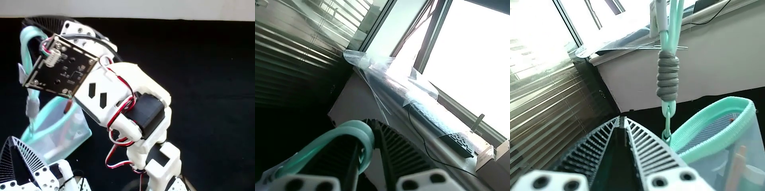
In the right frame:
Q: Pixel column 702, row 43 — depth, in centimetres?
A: 59.4 centimetres
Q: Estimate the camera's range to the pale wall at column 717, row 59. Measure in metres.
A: 0.600 metres
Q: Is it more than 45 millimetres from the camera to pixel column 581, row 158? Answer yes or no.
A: Yes
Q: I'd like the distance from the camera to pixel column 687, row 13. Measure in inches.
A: 22.9 inches
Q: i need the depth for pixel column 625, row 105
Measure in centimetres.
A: 86.2 centimetres
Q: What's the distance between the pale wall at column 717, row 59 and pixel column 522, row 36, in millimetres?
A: 653 millimetres
